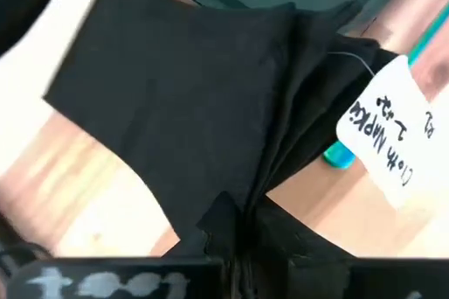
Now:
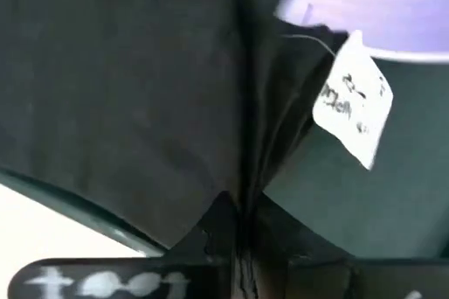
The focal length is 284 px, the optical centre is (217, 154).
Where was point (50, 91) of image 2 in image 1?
out of view
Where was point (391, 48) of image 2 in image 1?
out of view
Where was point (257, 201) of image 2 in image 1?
on the gripper
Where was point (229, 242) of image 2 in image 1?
on the gripper
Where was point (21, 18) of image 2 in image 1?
out of view
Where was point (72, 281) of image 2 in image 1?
on the gripper
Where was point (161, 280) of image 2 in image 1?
on the gripper
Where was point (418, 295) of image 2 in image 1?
on the gripper
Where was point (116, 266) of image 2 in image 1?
on the gripper
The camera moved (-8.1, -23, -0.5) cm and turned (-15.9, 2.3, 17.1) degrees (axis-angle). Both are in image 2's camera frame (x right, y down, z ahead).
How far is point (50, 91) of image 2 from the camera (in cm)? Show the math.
In image 1: out of view, so can't triangulate
Depth by eye ≈ 16.6 cm
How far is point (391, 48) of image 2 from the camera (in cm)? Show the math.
In image 1: out of view, so can't triangulate
Depth by eye ≈ 12.7 cm
